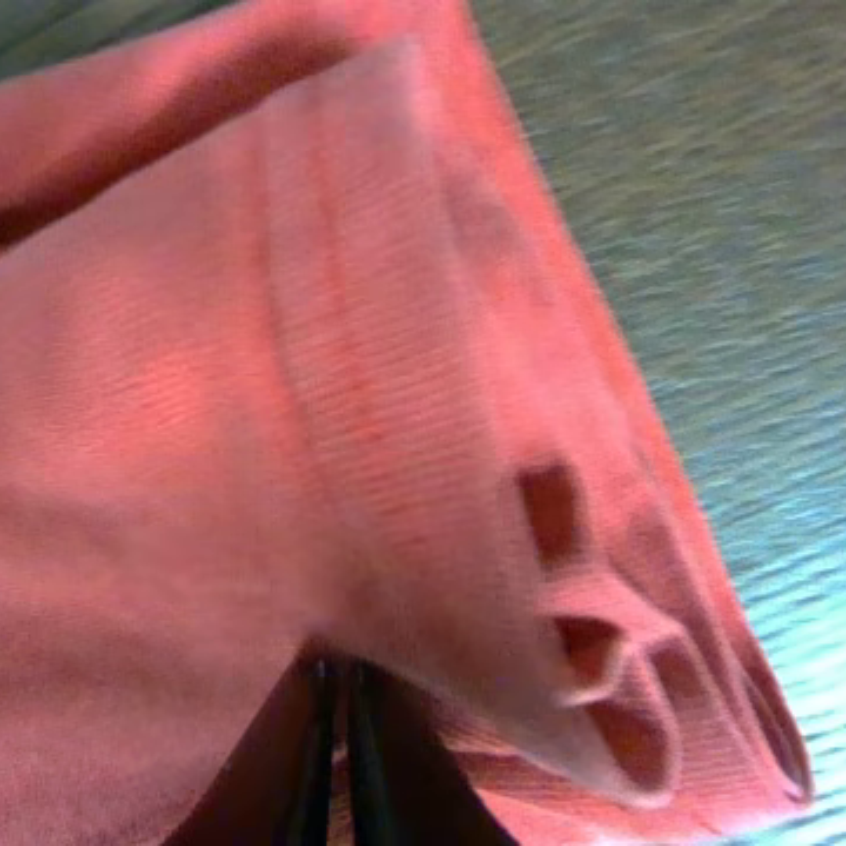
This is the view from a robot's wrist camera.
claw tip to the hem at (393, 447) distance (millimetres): 34
